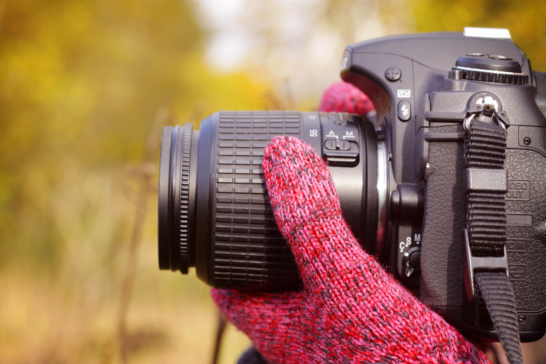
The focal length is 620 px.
<question>Give me the range from the camera to point <234, 252>. I need it in centimetres. Round it. Format: JSON</question>
<answer>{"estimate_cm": 25}</answer>
<question>how far between the lens filter ring at <174, 198> and the textured rubber grip at <248, 204>
I need it in centimetres. Round it. Format: JSON</question>
<answer>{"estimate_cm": 3}</answer>
<question>From the camera, how far is the lens filter ring at <174, 198>? I need it in centimetres. Round it. Format: JSON</question>
<answer>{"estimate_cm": 25}</answer>
<question>Need depth of the lens barrel at <239, 198> from the camera. I need it in centimetres. Round it. Format: JSON</question>
<answer>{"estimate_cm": 24}</answer>
<question>how far is it point <430, 86> to the lens barrel at <239, 198>
I need it in centimetres. Round it. Format: JSON</question>
<answer>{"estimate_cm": 8}</answer>
